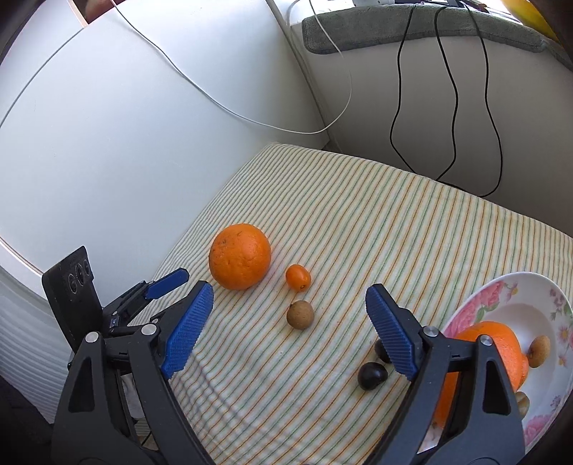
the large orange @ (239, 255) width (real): 2.5 inches
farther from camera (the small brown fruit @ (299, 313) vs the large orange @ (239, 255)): the large orange
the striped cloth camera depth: 6.3 inches
